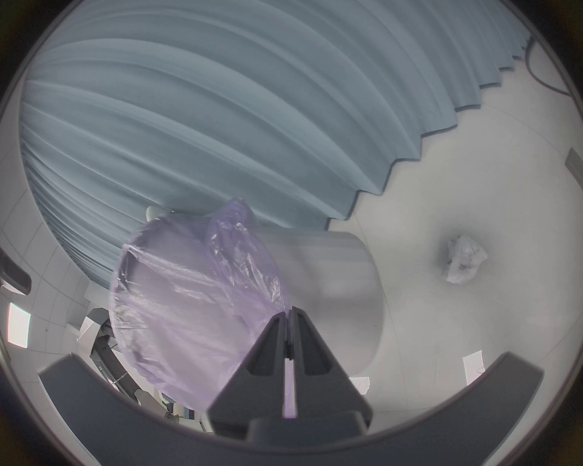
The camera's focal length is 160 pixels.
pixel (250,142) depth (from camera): 44.5 centimetres
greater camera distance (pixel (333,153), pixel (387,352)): pixel (333,153)
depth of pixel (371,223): 59.3 centimetres
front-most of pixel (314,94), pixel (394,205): pixel (314,94)
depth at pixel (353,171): 53.0 centimetres
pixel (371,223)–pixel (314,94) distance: 50.1 centimetres
